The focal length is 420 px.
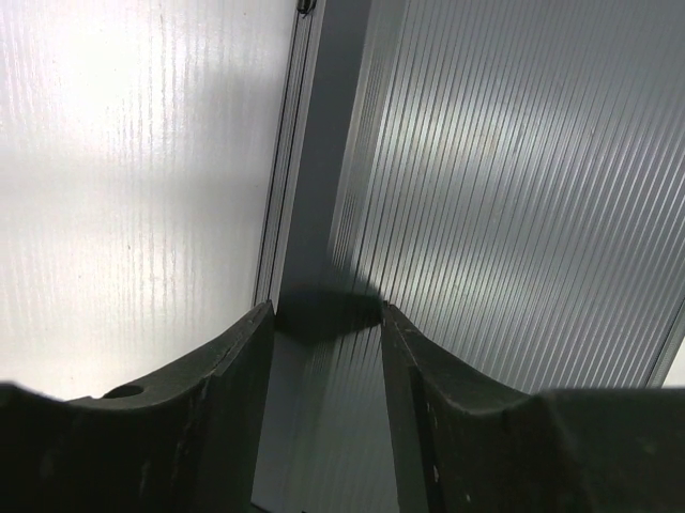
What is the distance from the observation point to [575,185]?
0.159m

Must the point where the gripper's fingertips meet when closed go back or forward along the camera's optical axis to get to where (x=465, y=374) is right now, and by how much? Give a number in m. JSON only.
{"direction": "back", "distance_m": 0.065}

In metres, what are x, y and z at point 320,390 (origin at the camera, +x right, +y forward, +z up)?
(-0.009, 0.158, -0.049)

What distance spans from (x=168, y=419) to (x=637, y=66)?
0.612 feet

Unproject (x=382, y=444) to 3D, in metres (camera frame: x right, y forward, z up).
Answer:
(0.016, 0.174, -0.076)

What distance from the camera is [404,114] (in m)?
0.137

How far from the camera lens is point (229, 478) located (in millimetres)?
93

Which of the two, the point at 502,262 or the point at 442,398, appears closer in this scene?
the point at 442,398

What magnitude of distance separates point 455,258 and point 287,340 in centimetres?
6.9

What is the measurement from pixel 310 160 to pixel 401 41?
4.7 cm

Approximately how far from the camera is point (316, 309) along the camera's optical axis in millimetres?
147

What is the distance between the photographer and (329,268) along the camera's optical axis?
0.474 ft

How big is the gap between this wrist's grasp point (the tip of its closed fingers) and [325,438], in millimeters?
54

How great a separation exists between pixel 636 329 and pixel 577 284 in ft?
0.149

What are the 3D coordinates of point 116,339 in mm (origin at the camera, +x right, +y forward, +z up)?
(-124, 225, -42)

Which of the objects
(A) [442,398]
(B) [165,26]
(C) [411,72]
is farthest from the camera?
(B) [165,26]

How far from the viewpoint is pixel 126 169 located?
0.658ft

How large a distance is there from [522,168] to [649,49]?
62 millimetres

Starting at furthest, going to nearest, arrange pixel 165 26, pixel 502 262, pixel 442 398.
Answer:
1. pixel 165 26
2. pixel 502 262
3. pixel 442 398

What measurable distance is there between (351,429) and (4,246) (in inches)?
7.20

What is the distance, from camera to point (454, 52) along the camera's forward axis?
0.135m

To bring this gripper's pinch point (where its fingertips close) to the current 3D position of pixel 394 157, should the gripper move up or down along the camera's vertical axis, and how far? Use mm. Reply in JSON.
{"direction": "up", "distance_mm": 54}

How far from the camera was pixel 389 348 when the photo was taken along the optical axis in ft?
0.406

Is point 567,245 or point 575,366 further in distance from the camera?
point 575,366

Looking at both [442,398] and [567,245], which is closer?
[442,398]

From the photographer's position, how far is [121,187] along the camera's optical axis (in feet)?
0.664

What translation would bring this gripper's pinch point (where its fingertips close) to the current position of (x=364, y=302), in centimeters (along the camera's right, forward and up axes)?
(1.3, 0.3, 0.4)
